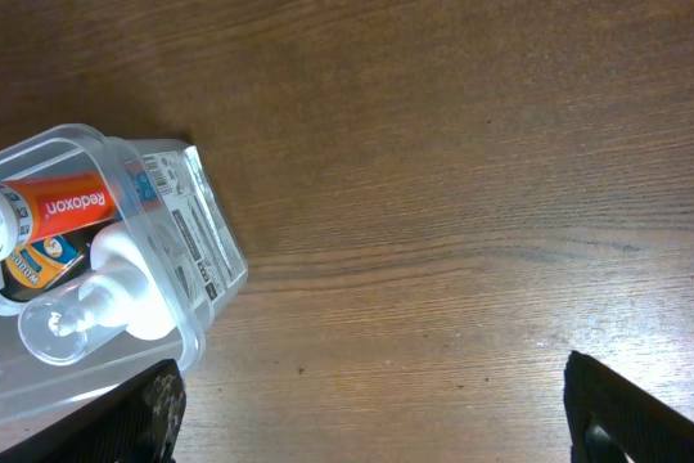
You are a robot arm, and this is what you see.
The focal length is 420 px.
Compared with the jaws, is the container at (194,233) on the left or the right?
left
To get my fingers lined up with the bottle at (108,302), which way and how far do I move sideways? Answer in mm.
left by 110
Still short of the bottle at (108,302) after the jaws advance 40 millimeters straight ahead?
Yes.
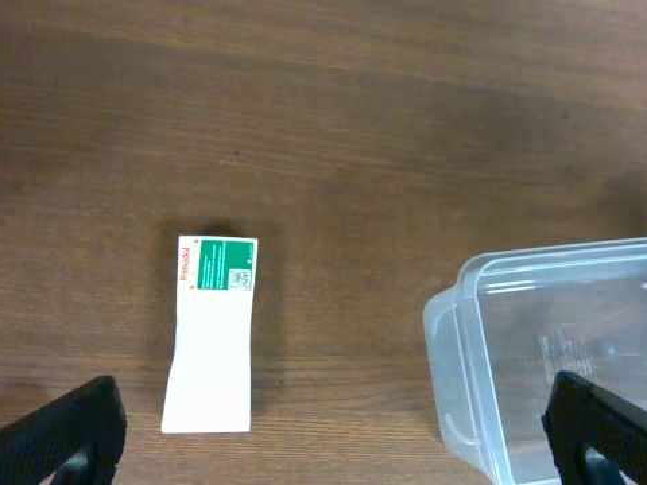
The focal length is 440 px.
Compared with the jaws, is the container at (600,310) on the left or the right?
right
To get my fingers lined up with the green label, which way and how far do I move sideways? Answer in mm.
left by 73
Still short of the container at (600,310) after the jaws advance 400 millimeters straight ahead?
No.
